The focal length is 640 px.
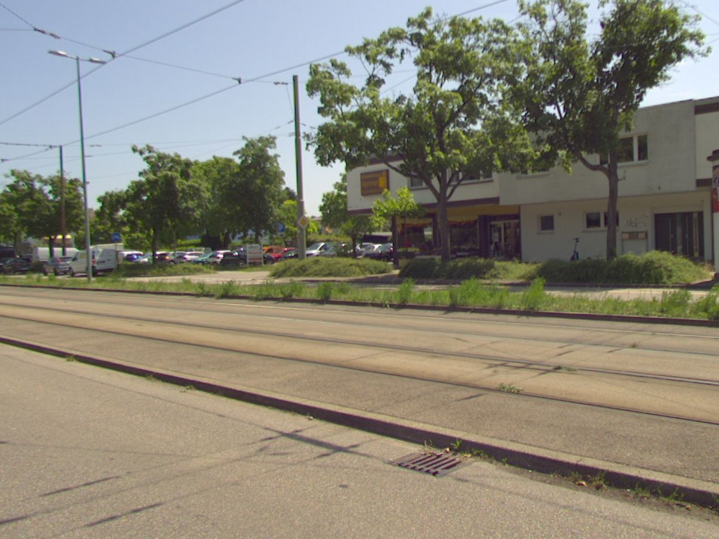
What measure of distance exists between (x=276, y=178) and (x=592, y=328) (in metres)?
39.7

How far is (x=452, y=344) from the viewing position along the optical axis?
9.53m

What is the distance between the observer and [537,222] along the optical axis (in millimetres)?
33574

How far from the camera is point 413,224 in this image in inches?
1585

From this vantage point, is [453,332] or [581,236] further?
[581,236]

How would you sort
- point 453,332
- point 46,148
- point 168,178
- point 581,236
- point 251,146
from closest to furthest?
point 453,332, point 46,148, point 581,236, point 168,178, point 251,146

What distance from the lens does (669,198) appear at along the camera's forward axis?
92.7 ft

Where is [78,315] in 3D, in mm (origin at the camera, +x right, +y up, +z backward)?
(-7319, -1163, -17728)

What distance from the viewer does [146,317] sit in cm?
1605

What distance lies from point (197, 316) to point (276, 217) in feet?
111

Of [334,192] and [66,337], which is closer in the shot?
[66,337]

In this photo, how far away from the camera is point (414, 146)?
84.2 ft

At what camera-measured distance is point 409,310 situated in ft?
46.9

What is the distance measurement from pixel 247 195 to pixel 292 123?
15405 mm

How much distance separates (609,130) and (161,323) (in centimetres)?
1732

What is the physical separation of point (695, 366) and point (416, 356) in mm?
3455

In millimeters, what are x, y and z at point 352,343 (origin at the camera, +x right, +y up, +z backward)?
(-95, -1129, -10178)

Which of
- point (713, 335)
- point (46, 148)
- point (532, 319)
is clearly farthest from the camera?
point (46, 148)

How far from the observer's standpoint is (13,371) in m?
9.69

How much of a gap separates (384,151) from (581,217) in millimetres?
11148

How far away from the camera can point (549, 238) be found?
108 feet

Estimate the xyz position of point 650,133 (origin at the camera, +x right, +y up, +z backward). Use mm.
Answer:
(12871, 5840, -26876)

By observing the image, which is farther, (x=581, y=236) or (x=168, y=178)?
(x=168, y=178)
